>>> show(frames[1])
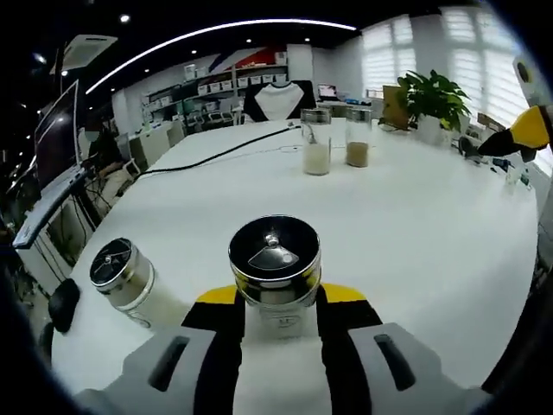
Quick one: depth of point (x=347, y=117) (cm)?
32.1 cm
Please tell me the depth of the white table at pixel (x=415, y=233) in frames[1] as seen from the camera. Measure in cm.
18.8 cm
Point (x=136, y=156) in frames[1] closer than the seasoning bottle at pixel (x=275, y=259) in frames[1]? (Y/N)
N
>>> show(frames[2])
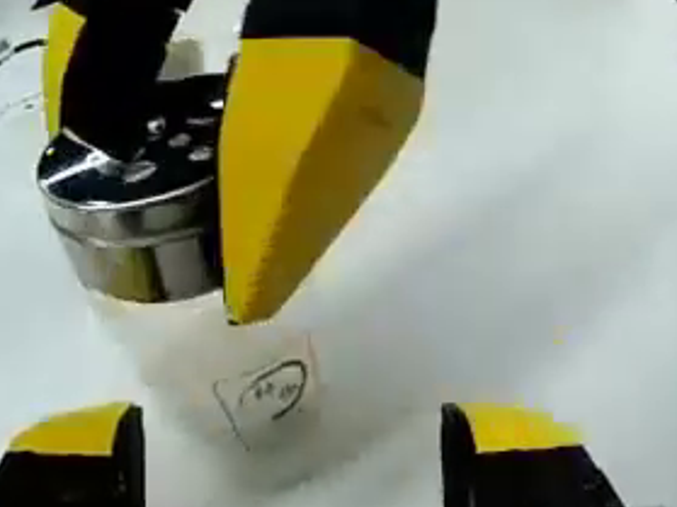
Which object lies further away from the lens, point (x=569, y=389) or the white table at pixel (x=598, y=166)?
the white table at pixel (x=598, y=166)
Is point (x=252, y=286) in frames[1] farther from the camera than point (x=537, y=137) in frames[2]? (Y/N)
N
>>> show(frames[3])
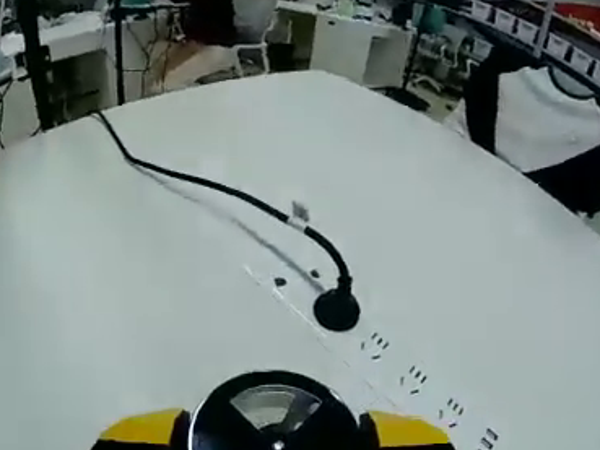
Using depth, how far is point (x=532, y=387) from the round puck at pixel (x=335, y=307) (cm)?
20.9 cm
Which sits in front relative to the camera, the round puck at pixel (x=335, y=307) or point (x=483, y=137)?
the round puck at pixel (x=335, y=307)
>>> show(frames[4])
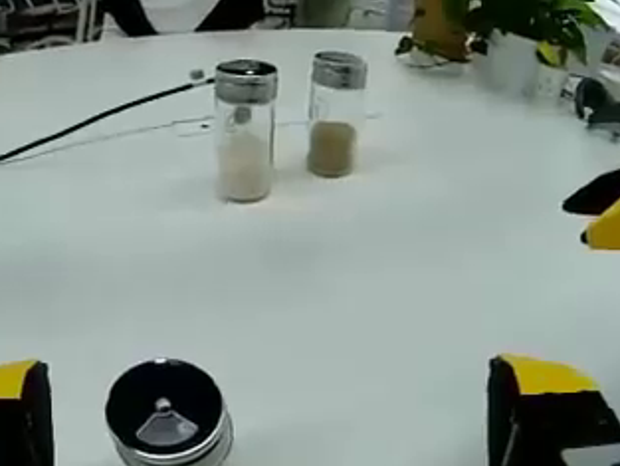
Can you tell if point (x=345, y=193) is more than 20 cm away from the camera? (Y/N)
Y
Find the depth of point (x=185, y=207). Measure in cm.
37.1 cm
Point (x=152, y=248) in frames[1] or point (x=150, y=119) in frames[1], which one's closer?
point (x=152, y=248) in frames[1]
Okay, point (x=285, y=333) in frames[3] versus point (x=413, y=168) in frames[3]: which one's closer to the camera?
point (x=285, y=333) in frames[3]
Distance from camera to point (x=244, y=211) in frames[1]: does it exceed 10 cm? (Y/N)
Y
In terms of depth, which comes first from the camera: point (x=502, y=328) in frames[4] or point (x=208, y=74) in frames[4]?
point (x=502, y=328) in frames[4]
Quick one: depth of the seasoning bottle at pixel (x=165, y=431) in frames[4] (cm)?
12.4 cm
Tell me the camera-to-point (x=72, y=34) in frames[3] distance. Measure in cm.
136.4 cm
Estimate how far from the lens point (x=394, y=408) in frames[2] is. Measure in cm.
17.9 cm
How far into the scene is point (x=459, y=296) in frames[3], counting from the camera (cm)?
31.2 cm
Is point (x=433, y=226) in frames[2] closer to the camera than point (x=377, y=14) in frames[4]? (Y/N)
Y
